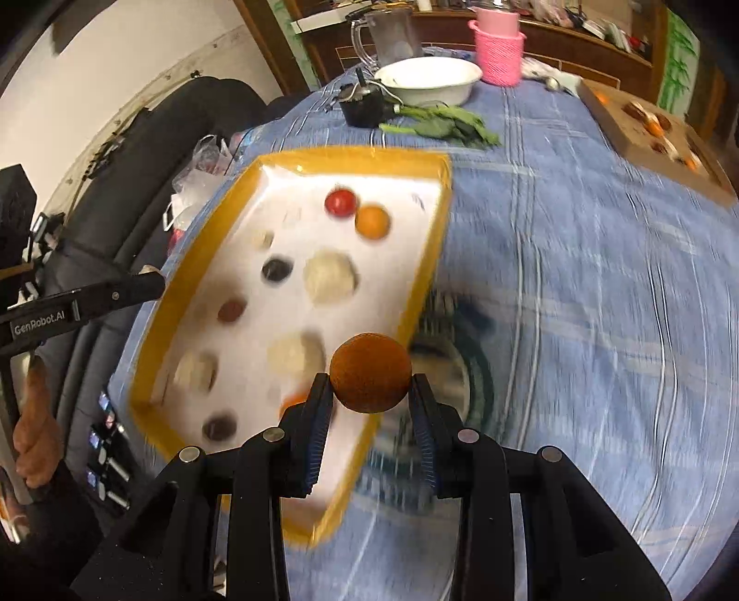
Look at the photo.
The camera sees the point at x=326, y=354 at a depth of two hundred ten millimetres.
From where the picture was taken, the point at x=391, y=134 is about two hundred seventy-three millimetres away.
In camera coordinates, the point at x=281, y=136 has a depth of three hundred fifty-six millimetres.
